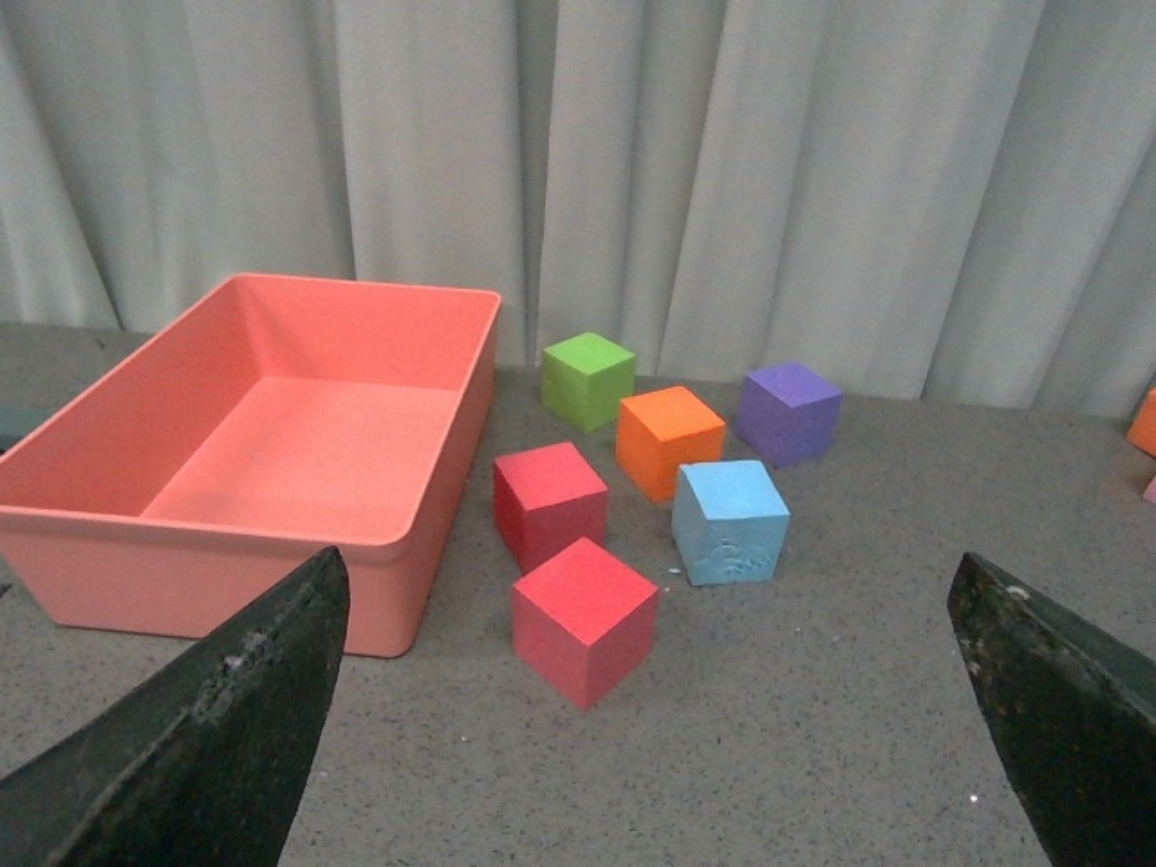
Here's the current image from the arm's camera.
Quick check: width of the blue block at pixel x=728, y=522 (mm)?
around 82 mm
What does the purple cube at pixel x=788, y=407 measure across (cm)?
around 8.3 cm
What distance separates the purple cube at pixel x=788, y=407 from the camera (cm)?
around 57.7 cm
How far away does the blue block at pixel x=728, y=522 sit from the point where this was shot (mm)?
around 459 mm
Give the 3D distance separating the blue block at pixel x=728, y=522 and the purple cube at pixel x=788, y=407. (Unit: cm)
around 16.0 cm
